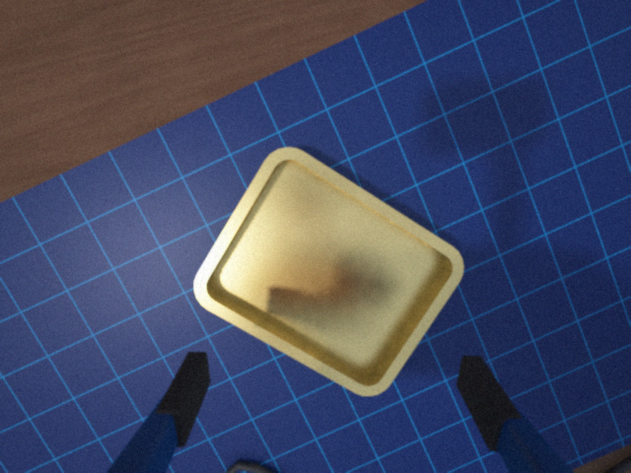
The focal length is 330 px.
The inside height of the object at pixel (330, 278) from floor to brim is 0.010 m.
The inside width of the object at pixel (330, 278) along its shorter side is 0.073 m.
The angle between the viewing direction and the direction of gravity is 7 deg.
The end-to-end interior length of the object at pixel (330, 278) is 0.094 m.
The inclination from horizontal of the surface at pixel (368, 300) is 0 deg.
